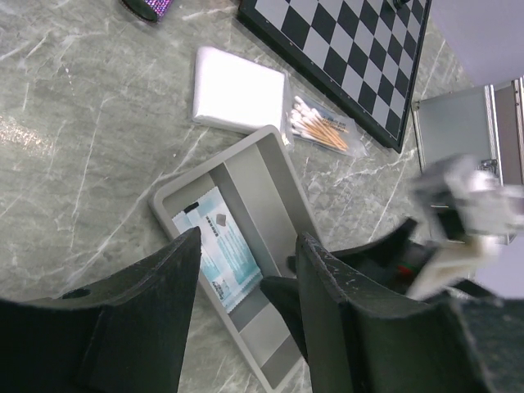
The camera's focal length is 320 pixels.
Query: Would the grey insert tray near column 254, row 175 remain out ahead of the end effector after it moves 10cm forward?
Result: yes
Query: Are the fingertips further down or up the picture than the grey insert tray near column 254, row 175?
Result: down
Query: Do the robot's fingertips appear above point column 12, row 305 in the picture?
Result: yes
